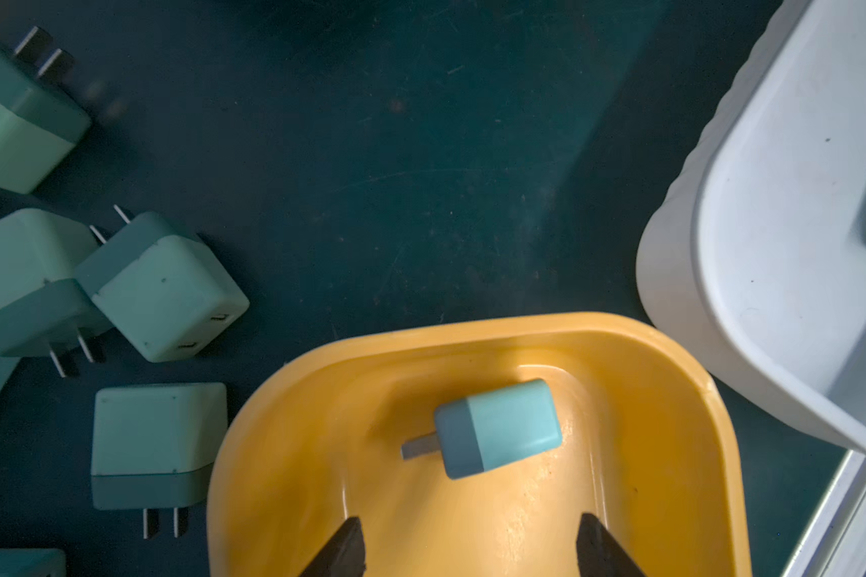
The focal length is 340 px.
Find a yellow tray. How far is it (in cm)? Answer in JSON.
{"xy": [477, 535], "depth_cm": 16.2}
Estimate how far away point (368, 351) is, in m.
0.102
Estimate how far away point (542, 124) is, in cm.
16.7
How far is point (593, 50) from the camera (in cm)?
16.8
